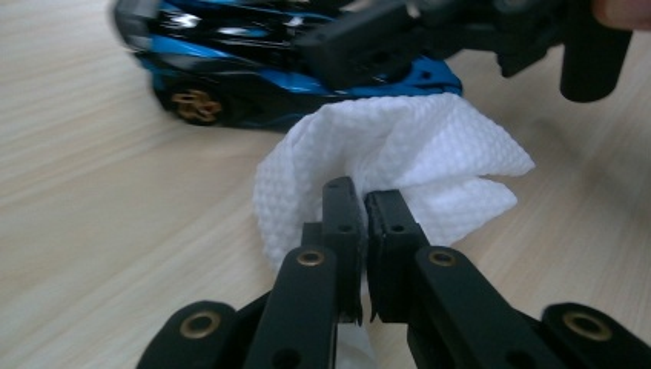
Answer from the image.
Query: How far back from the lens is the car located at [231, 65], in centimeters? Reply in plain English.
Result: About 12.1 cm.
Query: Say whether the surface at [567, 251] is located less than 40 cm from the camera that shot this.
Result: Yes
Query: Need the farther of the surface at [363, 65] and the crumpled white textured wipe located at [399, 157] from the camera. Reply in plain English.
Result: I'd go with the surface at [363, 65].
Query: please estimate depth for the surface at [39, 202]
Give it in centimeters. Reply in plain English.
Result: About 10.9 cm.
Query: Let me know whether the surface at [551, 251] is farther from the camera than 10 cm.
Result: Yes
